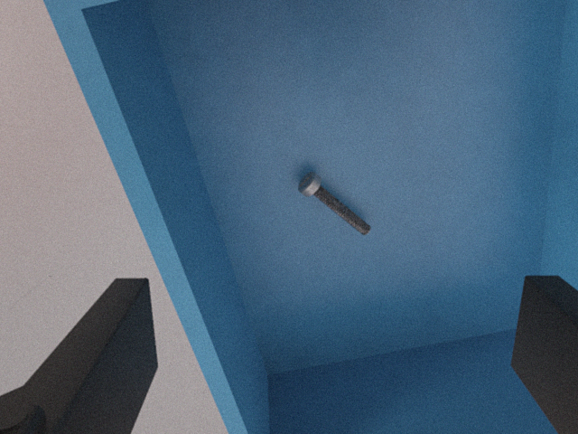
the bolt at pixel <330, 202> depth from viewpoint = 20cm.
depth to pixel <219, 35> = 17cm.
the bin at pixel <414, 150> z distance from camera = 19cm.
